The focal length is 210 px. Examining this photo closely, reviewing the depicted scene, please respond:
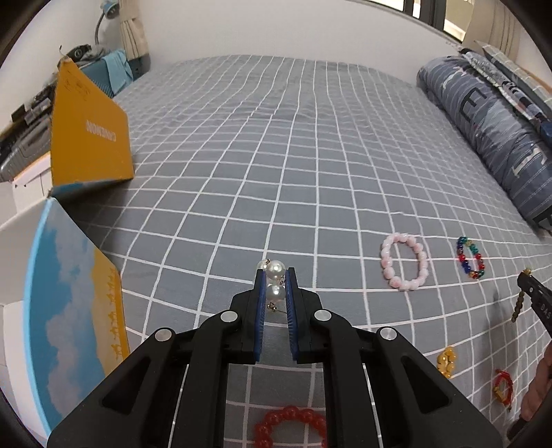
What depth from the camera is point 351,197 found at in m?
0.27

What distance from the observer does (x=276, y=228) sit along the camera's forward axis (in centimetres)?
22.7

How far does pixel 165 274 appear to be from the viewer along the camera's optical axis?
0.602 ft

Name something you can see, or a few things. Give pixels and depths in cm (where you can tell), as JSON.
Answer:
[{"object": "checked bedsheet", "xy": [311, 155], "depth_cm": 32.8}, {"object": "pearl earrings", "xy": [276, 281], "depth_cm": 12.1}, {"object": "pink bracelet", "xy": [404, 261]}, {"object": "red bracelet", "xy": [290, 426]}, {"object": "multicolour bracelet", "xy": [470, 258]}, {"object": "open box", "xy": [69, 310]}]

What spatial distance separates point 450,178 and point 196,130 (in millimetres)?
551

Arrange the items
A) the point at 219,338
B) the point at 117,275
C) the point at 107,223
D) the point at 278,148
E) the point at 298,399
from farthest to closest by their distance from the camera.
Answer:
1. the point at 278,148
2. the point at 107,223
3. the point at 117,275
4. the point at 298,399
5. the point at 219,338

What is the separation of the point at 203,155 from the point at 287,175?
0.14 m

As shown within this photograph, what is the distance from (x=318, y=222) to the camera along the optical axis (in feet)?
0.77

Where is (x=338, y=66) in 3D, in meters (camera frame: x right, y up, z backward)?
(0.282, 0.703, -0.700)

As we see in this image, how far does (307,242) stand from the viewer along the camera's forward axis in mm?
217

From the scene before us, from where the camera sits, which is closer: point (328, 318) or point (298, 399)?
point (328, 318)

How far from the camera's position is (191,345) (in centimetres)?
6.3

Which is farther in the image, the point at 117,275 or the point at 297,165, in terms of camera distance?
the point at 297,165

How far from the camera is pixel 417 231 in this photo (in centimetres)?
23.2

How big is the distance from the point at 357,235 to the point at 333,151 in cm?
18.4

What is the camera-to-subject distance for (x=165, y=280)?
0.589ft

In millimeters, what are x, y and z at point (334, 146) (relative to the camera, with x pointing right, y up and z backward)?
(109, 144, -355)

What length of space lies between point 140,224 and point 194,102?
45.5 centimetres
